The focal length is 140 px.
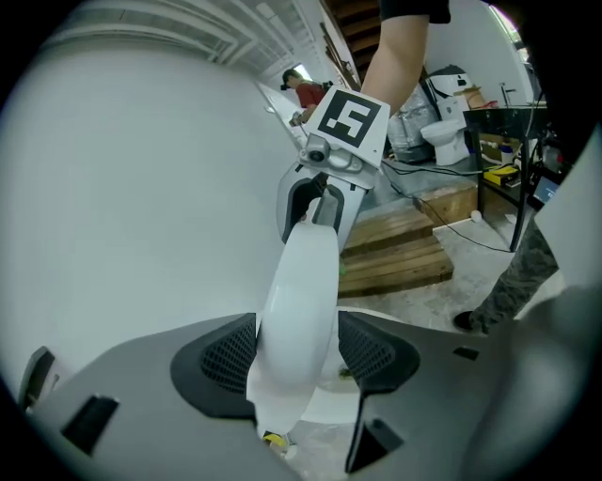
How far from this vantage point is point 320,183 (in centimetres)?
19.4

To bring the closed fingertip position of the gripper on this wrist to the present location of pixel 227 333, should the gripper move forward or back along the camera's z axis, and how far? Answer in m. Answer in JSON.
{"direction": "back", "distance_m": 0.051}

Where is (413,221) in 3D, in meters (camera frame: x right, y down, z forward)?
(0.920, -0.160, 0.974)

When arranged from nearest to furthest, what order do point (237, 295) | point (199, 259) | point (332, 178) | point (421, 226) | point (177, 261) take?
point (332, 178), point (177, 261), point (199, 259), point (237, 295), point (421, 226)

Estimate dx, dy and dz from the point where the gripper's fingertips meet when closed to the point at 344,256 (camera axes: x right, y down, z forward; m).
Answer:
(0.398, 0.094, 1.152)

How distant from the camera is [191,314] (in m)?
0.425

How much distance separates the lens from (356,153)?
130 millimetres

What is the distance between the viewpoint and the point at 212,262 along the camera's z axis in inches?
22.63

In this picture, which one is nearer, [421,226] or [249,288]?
[249,288]

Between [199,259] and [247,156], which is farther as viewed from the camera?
[247,156]

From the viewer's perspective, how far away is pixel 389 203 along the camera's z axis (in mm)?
1191

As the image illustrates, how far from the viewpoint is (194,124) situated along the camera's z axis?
23.69 inches

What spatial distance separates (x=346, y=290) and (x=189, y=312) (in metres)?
0.973

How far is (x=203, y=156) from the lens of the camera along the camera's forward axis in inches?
25.34

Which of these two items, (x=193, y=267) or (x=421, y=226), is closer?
(x=193, y=267)

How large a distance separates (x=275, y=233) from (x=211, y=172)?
0.562m

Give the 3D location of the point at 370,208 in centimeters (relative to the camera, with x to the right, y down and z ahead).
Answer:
(69.7, -32.9, 131.9)

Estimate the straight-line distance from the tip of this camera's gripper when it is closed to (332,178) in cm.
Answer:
14.9

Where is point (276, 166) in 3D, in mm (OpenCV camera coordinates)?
(-230, -709, 1257)

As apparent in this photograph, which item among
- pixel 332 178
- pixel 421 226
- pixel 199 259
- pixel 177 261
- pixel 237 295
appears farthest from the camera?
pixel 421 226

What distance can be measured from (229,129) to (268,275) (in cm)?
112.0

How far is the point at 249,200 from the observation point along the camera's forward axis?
874 millimetres

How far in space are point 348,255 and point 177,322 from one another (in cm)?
124.0

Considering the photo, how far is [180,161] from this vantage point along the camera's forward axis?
0.525m

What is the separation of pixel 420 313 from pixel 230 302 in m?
1.069

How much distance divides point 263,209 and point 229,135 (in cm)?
62.2

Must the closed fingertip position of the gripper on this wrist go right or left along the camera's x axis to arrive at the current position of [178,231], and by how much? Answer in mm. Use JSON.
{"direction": "left", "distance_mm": 510}
